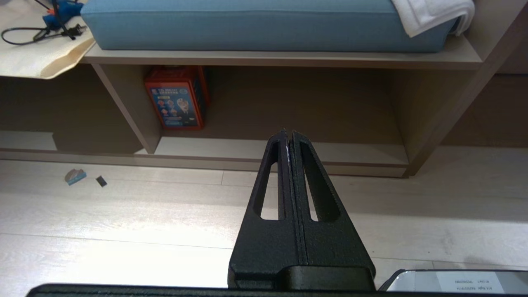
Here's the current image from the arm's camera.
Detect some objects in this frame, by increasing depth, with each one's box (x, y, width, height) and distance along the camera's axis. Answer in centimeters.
- blue cushion: [81, 0, 374, 52], 50.2 cm
- beige cloth: [0, 0, 95, 79], 53.6 cm
- black cable: [1, 27, 63, 18], 59.4 cm
- small black object: [61, 24, 26, 12], 59.8 cm
- orange box: [145, 66, 62, 64], 77.9 cm
- small blue brown object: [65, 169, 22, 17], 88.1 cm

